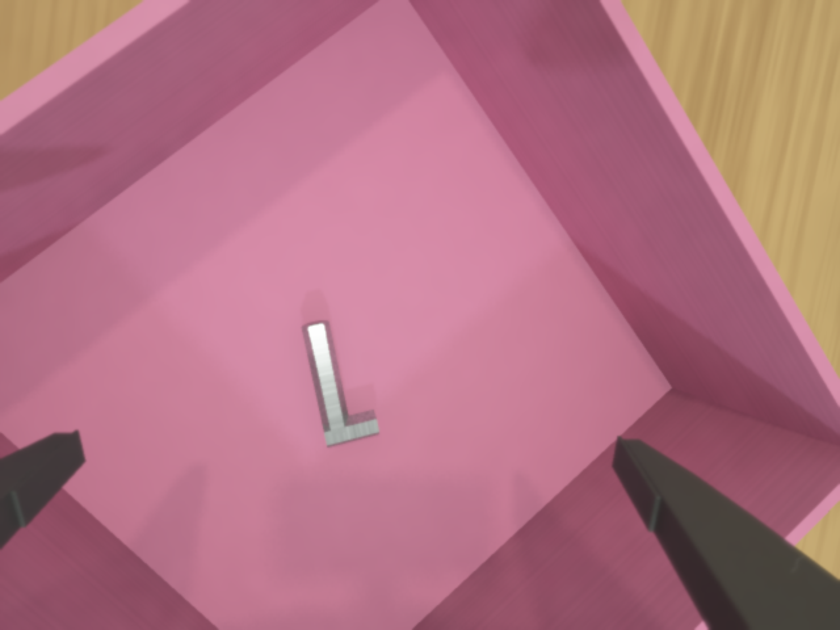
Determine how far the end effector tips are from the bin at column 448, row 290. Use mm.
107 millimetres
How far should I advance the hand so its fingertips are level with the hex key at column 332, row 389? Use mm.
79 millimetres
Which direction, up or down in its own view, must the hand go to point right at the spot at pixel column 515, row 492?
down
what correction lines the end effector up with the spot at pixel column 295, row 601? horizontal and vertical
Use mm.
left 32 millimetres and down 110 millimetres
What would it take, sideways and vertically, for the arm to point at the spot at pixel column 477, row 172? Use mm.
right 37 millimetres and up 39 millimetres
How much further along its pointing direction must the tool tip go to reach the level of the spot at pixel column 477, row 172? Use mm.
117 millimetres
